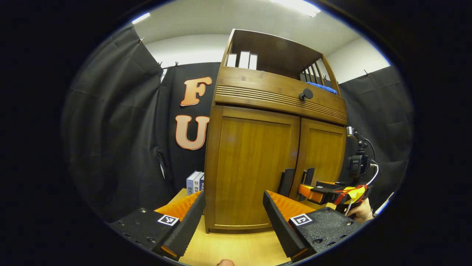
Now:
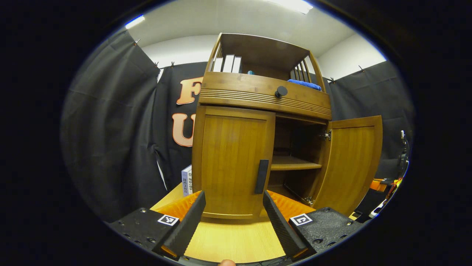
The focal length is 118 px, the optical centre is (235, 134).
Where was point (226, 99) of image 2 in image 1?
[247, 98]
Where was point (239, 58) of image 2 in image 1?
[255, 56]
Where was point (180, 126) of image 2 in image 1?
[184, 129]
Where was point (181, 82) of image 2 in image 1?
[185, 82]
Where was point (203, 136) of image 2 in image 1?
[220, 141]
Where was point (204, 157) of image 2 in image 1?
[220, 163]
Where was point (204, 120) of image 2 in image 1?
[221, 122]
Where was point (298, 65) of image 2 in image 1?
[309, 67]
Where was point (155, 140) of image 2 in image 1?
[157, 142]
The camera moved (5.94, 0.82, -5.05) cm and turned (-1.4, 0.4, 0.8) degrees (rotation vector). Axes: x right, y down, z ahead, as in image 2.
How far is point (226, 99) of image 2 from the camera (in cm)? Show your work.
In image 1: (247, 98)
Lens distortion: too large to triangulate
Depth ≈ 36.6 cm
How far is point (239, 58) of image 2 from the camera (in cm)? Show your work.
In image 1: (255, 56)
Lens distortion: too large to triangulate
Depth ≈ 48.4 cm
